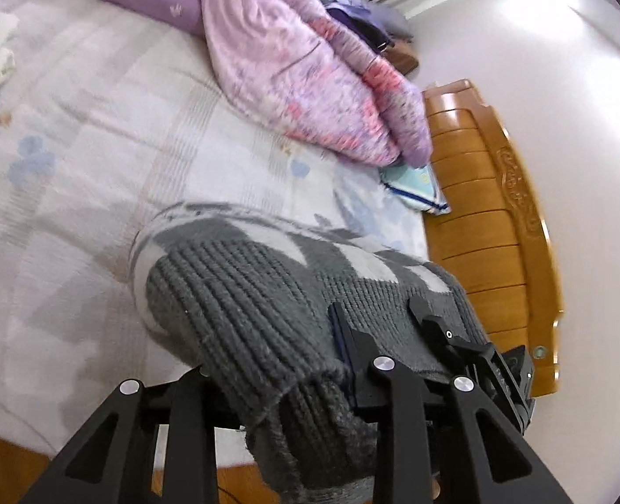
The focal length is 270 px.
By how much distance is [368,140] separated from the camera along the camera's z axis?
2.524 feet

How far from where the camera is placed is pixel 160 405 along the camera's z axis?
6.2 centimetres

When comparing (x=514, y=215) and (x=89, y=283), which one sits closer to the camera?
(x=89, y=283)

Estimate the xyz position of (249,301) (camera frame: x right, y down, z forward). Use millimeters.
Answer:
(-19, 16, 83)

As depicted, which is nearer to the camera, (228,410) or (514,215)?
(228,410)

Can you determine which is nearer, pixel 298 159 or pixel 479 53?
pixel 298 159

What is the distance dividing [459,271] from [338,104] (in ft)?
2.787

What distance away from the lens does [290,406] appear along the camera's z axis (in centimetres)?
6.5

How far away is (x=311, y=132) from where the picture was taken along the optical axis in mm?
671

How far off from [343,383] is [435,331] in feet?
0.341

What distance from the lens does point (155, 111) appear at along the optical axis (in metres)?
0.391

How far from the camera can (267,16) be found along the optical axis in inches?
19.99

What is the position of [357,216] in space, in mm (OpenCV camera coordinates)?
(143, -106, 805)

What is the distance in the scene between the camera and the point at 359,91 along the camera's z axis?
71.3 centimetres

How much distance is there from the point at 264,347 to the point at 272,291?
2.4cm

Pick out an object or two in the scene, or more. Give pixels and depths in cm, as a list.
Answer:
- bed (75,163): 27.3 cm
- wooden headboard (493,229): 100.3 cm
- small pillow (414,185): 108.0 cm

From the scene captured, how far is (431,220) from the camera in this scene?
121.7 centimetres

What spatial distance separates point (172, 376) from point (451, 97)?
1936mm
